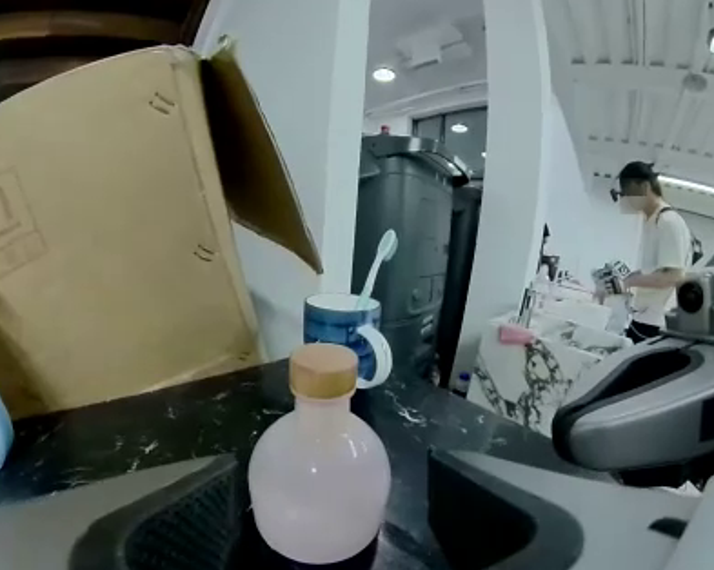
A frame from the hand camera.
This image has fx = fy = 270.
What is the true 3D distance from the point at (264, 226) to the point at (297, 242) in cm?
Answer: Approximately 7.9 cm
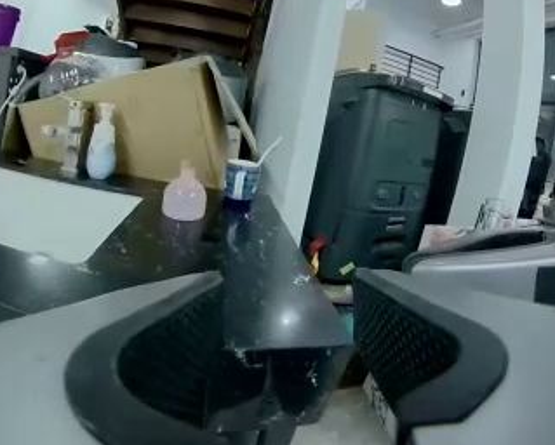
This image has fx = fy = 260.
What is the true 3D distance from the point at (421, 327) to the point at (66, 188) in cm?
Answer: Approximately 63.5 cm
